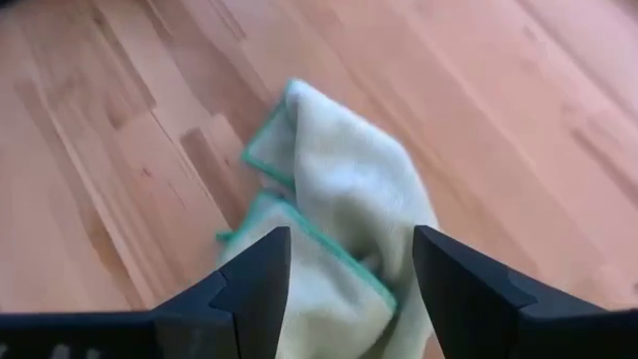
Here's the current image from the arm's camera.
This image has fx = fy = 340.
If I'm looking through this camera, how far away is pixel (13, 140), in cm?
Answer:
Roughly 30.5 centimeters
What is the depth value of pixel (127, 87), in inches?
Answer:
Roughly 12.1 inches
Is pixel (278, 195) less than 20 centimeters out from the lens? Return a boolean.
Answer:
False
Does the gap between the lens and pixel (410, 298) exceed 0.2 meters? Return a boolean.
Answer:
True
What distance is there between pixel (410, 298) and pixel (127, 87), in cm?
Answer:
Roughly 29.7 centimeters
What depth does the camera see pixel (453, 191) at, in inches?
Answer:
Roughly 10.5 inches
